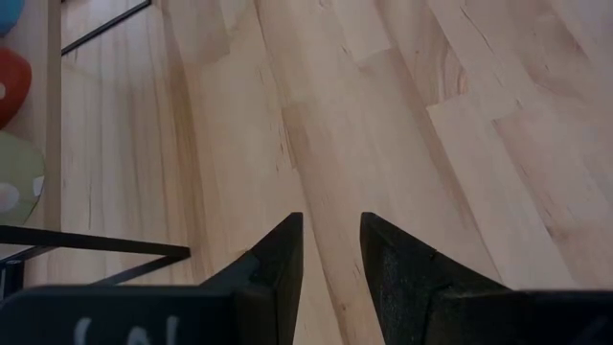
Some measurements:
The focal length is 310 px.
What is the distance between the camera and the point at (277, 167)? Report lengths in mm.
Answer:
About 330 mm.
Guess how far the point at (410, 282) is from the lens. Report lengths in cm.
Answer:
Roughly 6.8 cm.
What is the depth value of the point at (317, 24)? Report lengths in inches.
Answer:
Looks like 14.3 in.
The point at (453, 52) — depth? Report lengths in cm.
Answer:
I'd estimate 30.6 cm.
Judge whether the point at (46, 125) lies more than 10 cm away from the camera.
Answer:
yes
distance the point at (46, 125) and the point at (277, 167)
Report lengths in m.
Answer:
Best guess: 0.195 m.
